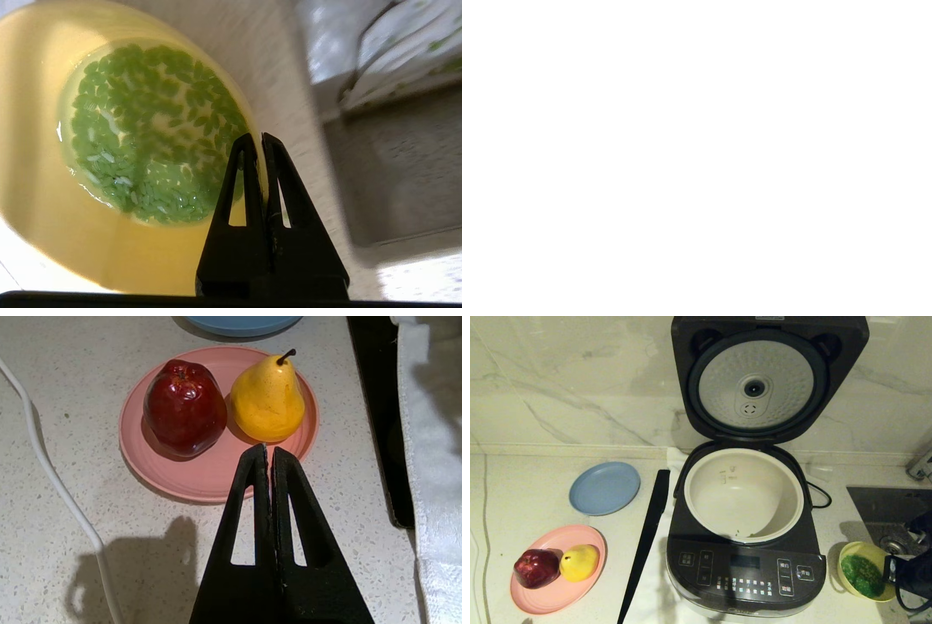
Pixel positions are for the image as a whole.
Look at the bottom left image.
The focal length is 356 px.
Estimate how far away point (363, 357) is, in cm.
41.3
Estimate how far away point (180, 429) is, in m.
0.29
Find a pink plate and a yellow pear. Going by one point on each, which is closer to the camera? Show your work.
Pink plate: pixel (186, 475), depth ≈ 33.1 cm
Yellow pear: pixel (267, 402), depth ≈ 29.8 cm
Depths: 29.8 < 33.1
Answer: yellow pear
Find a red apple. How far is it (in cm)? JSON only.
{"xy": [185, 407], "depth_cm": 28.3}
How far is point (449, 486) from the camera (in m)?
0.31
